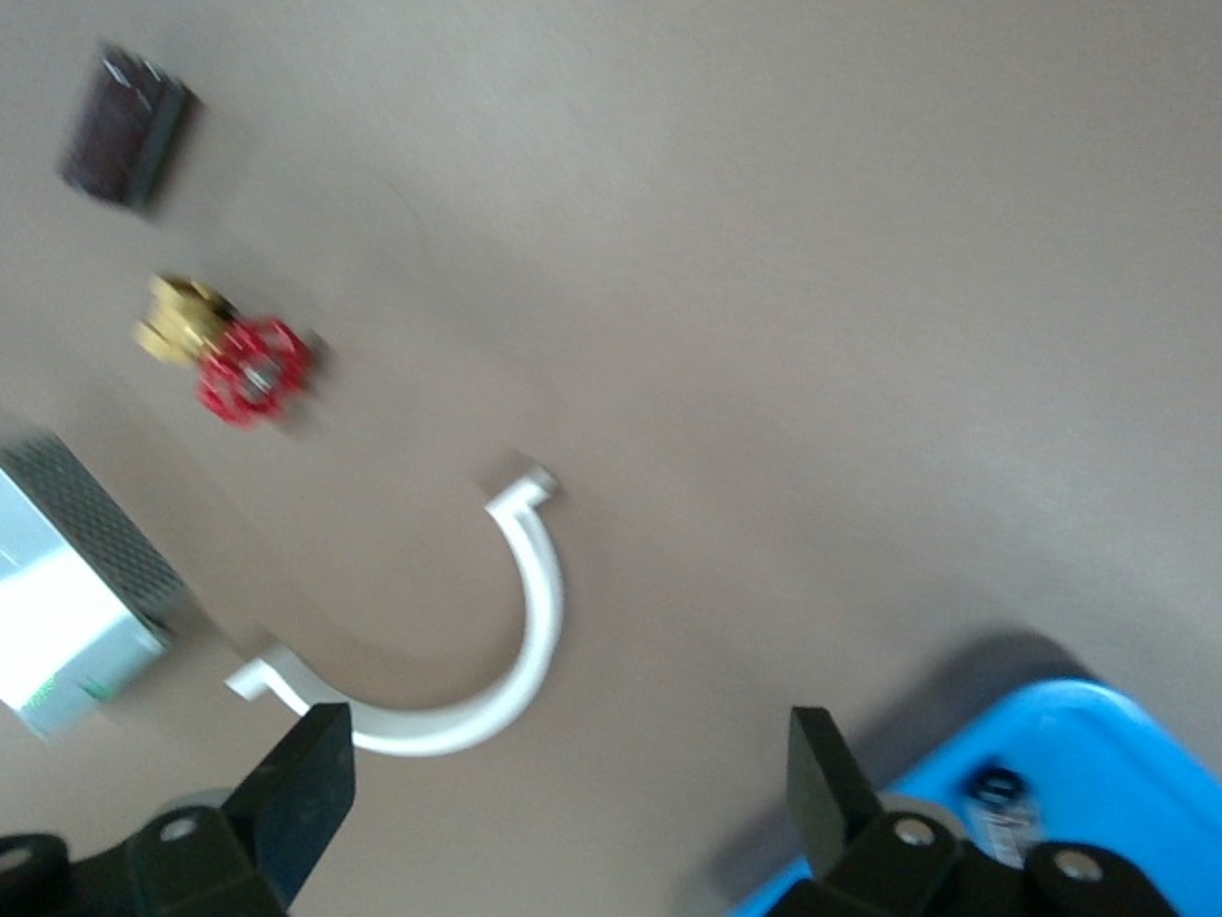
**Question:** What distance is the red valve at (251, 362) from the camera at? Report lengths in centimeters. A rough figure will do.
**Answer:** 32 cm

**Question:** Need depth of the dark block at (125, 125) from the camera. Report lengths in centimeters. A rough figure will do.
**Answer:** 31 cm

